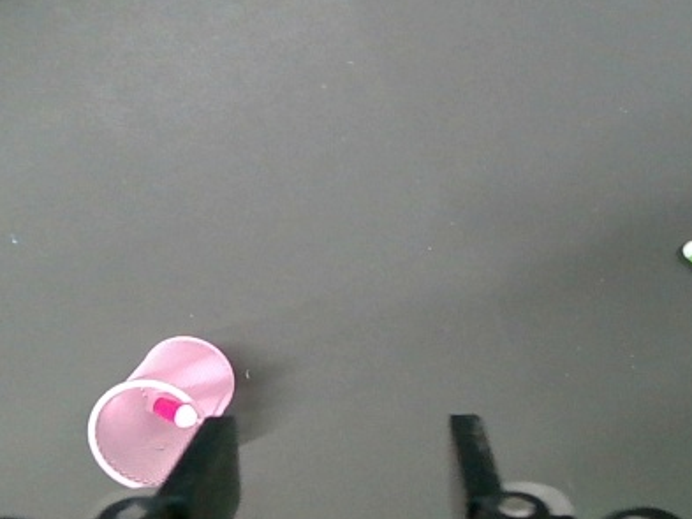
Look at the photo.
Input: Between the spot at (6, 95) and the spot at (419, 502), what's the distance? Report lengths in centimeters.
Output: 49.3 cm
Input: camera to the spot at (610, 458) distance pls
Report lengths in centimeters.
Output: I'd say 59.9 cm.
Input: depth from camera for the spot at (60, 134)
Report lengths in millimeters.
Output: Estimated at 561 mm.
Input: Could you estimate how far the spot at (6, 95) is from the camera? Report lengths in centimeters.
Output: 55.6 cm, roughly.
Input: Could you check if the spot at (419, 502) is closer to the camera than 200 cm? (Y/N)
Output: Y
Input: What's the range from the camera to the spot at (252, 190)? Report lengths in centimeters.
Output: The spot at (252, 190) sits about 56.1 cm away.
